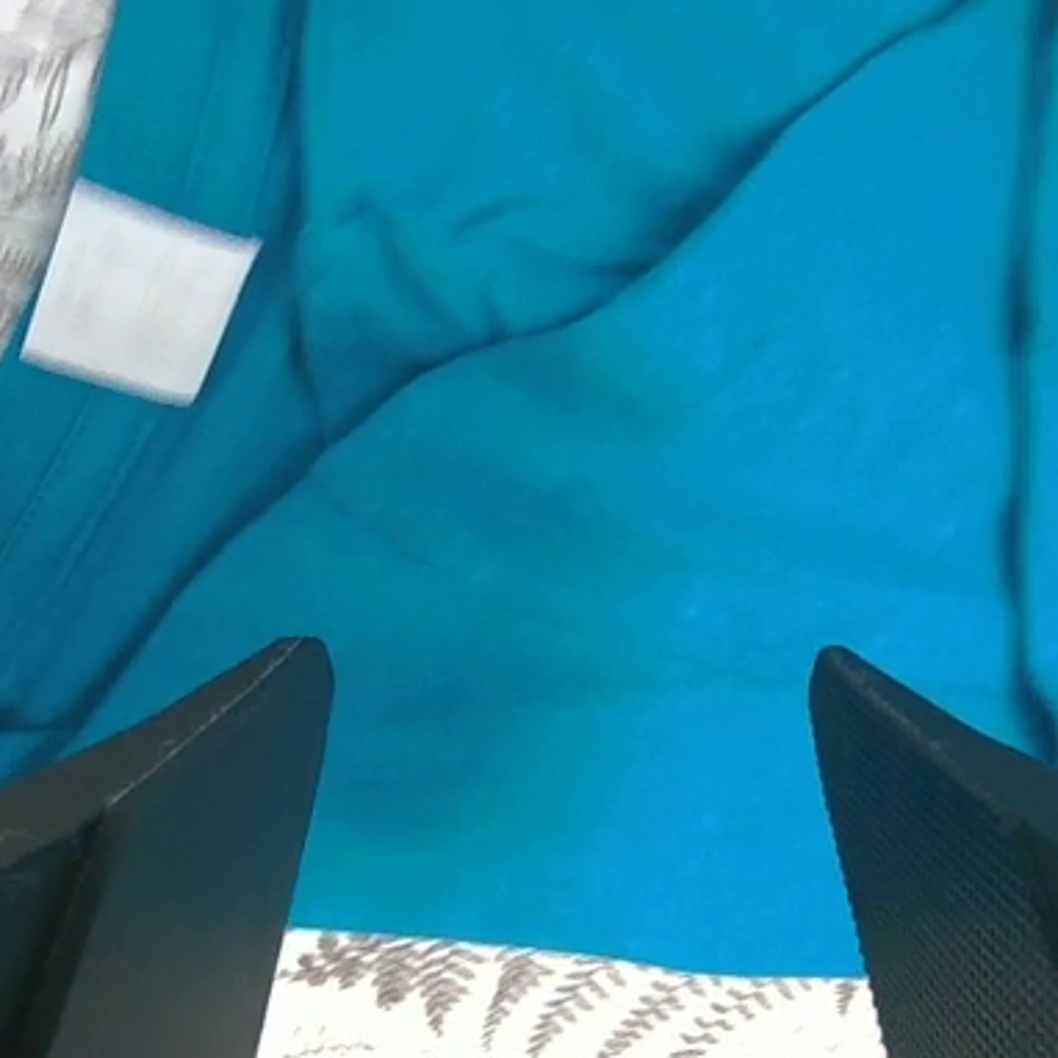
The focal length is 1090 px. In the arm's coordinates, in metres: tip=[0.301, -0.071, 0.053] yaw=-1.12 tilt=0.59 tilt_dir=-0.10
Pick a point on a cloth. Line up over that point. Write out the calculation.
Cloth: pixel (799, 261)
Spot straight below the gripper: (496, 572)
Error right in the image: about 0.049 m
Error up in the image: about 0.048 m
Image right, in the arm's axes = (cos(yaw), sin(yaw)) = (cos(-1.12), sin(-1.12)) = (0.436, -0.900)
Image up, in the arm's axes = (-sin(yaw), cos(yaw)) = (0.900, 0.436)
Move = error right * image right + error up * image up = 0.049 * (0.436, -0.900) + 0.048 * (0.900, 0.436) = (0.065, -0.023) m
New position = tip + move = (0.301, -0.071) + (0.065, -0.023) = (0.366, -0.094) m
Distance to move = sqrt(0.065^2 + (-0.023)^2) = 0.069 m
Lined up to begin with (within 0.02 m)? 0.069 >= 0.02, so no
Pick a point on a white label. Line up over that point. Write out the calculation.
White label: pixel (139, 289)
Spot straight below the gripper: (496, 572)
Error right in the image: about -0.049 m
Error up in the image: about 0.048 m
Image right, in the arm's axes = (cos(yaw), sin(yaw)) = (cos(-1.12), sin(-1.12)) = (0.436, -0.900)
Image up, in the arm's axes = (-sin(yaw), cos(yaw)) = (0.900, 0.436)
Move = error right * image right + error up * image up = -0.049 * (0.436, -0.900) + 0.048 * (0.900, 0.436) = (0.022, 0.065) m
New position = tip + move = (0.301, -0.071) + (0.022, 0.065) = (0.323, -0.006) m
Distance to move = sqrt(0.022^2 + 0.065^2) = 0.069 m
Lined up to begin with (within 0.02 m)? 0.069 >= 0.02, so no
